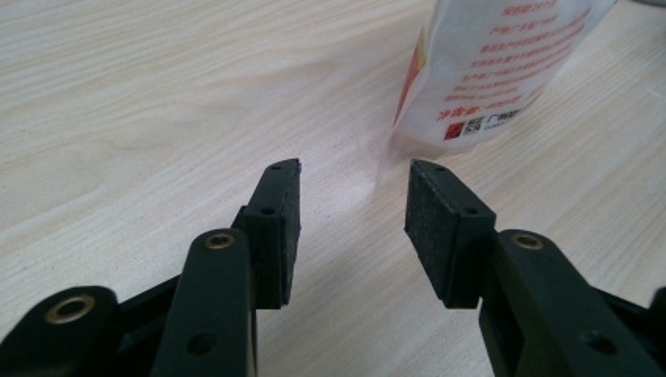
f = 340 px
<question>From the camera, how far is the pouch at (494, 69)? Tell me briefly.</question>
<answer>Somewhere near 0.106 meters.</answer>
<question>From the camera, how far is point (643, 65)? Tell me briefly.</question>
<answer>Somewhere near 0.216 meters.</answer>
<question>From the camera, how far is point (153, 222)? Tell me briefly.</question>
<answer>Somewhere near 0.135 meters.</answer>
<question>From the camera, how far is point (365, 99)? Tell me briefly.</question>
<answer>Somewhere near 0.178 meters.</answer>
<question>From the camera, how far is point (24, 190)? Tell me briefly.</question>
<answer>Somewhere near 0.136 meters.</answer>
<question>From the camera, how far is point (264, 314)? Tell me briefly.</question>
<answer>Somewhere near 0.122 meters.</answer>
